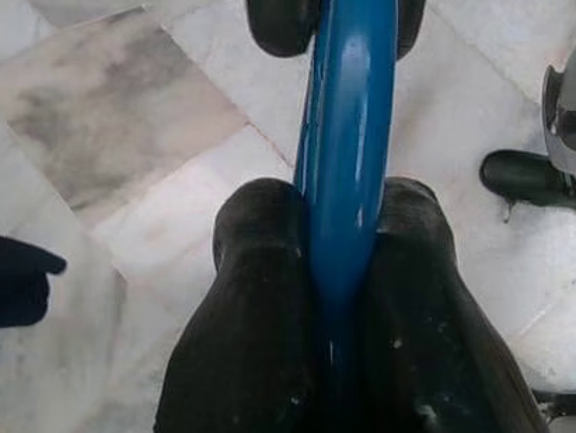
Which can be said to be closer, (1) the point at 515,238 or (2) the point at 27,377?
(1) the point at 515,238

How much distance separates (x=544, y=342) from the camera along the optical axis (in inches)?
28.49

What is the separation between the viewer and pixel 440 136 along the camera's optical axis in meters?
0.80

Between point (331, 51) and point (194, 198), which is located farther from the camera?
point (194, 198)

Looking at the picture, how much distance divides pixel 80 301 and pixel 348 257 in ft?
2.82

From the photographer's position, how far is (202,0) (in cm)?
90.2

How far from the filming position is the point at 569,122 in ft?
1.39

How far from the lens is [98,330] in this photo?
84.7 centimetres

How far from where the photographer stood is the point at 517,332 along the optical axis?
723 mm

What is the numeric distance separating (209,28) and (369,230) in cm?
88.4

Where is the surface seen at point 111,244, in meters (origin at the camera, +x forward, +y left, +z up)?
(0.864, 0.270, -0.044)

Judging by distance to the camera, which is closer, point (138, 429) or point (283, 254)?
point (283, 254)

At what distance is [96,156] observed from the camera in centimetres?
89.3

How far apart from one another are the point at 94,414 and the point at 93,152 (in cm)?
40.0

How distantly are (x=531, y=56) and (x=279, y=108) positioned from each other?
368mm

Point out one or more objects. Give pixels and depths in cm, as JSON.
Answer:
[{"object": "bar", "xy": [348, 121], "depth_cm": 7.3}]

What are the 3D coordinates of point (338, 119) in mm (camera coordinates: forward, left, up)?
(73, -7, 13)

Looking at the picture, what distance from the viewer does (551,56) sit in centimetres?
79.1
